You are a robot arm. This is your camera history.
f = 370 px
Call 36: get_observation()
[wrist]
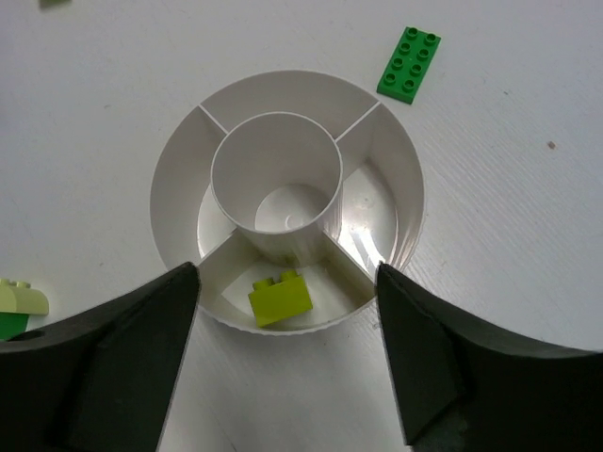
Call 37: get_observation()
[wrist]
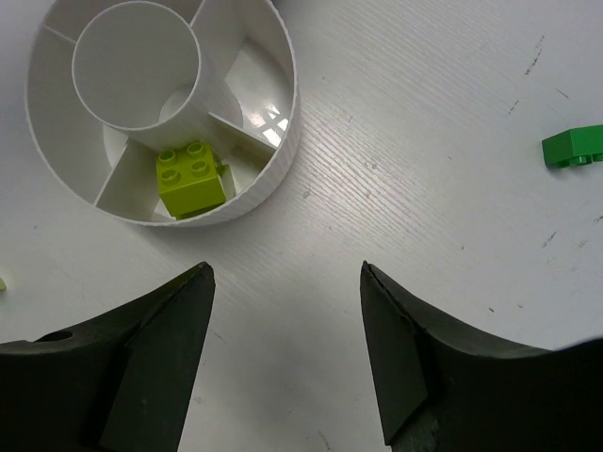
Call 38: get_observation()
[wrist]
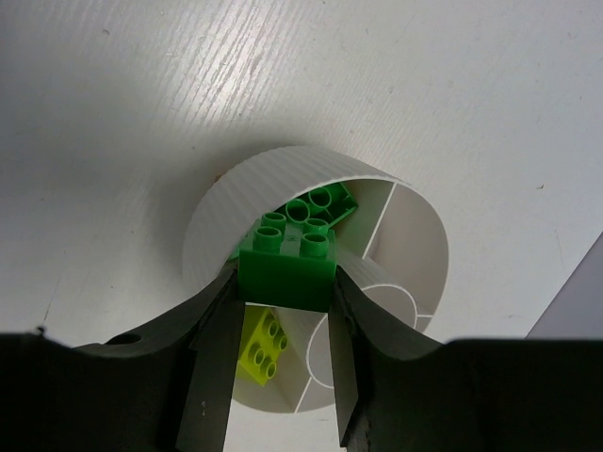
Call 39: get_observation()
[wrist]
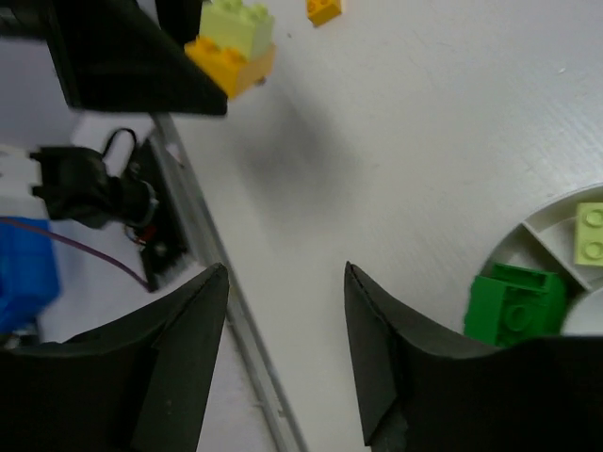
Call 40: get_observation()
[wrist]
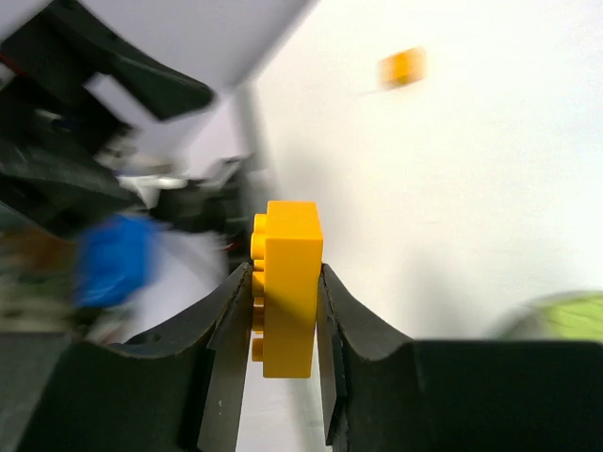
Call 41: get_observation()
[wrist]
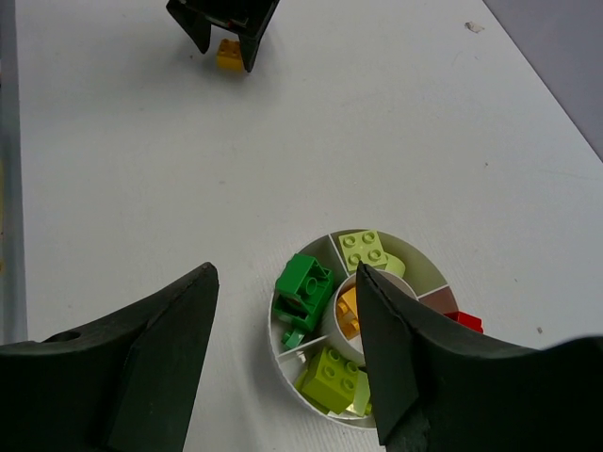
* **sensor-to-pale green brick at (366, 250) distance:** 29.2 cm
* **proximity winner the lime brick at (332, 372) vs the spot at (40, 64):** the lime brick at (332, 372)
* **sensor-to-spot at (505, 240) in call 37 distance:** 27.8 cm
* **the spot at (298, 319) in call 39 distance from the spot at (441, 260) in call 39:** 15.3 cm
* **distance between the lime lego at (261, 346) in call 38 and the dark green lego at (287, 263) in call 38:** 8.5 cm
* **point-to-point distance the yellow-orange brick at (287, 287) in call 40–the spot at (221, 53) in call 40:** 68.6 cm
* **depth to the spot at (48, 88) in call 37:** 20.9 cm
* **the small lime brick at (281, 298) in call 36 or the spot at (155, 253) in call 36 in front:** the small lime brick at (281, 298) in call 36
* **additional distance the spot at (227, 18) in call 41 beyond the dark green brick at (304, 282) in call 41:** 12.4 cm
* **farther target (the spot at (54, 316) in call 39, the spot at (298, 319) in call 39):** the spot at (54, 316) in call 39
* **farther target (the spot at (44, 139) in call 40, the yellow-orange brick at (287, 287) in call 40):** the spot at (44, 139) in call 40
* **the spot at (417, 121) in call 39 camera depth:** 31.9 cm
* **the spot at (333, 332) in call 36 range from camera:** 26.5 cm
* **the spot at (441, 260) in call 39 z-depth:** 29.6 cm
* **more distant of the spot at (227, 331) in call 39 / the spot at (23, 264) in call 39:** the spot at (23, 264) in call 39
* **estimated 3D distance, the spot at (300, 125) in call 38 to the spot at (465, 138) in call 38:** 15.3 cm
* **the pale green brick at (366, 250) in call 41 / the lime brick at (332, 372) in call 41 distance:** 9.5 cm
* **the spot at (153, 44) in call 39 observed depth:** 19.1 cm
